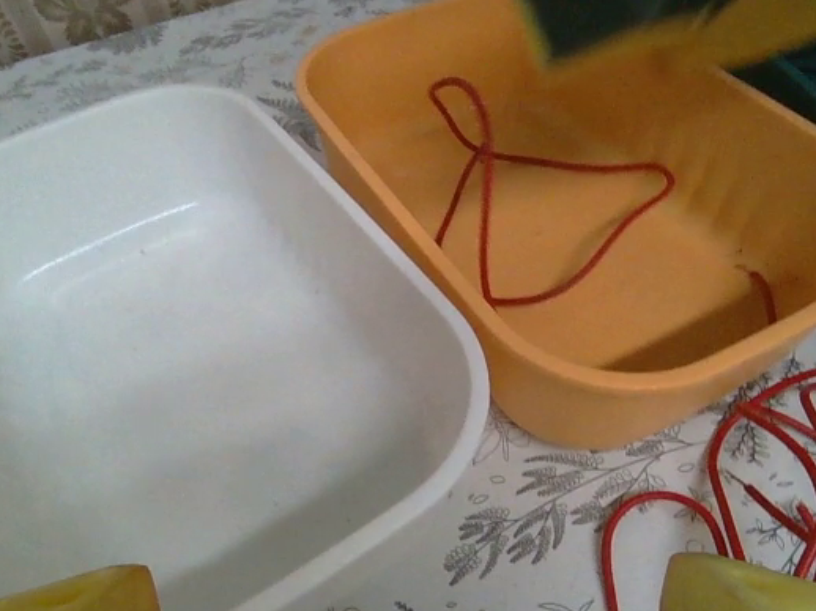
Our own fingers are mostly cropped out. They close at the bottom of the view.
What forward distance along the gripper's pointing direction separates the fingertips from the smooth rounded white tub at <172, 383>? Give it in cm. 16 cm
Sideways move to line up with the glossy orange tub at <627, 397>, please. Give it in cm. Right: 7 cm
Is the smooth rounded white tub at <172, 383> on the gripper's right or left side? Left
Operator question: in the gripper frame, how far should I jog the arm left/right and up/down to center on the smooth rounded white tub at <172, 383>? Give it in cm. Left: 10 cm and down: 5 cm
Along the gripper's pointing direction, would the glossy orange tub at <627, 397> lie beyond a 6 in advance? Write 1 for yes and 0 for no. 0
